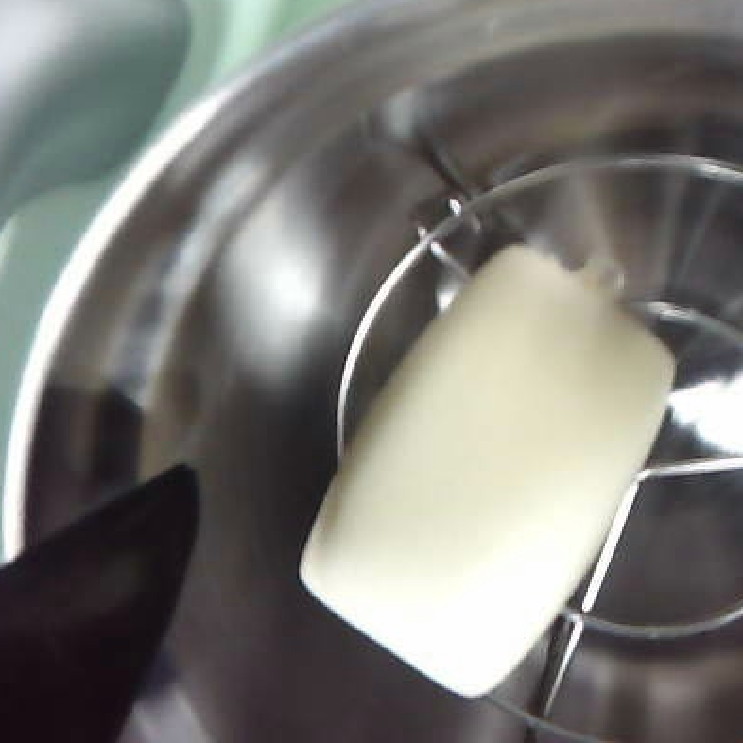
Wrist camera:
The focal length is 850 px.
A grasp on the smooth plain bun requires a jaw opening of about 0.04m.
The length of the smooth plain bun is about 0.06m.
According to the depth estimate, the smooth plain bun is 0.11m from the camera.
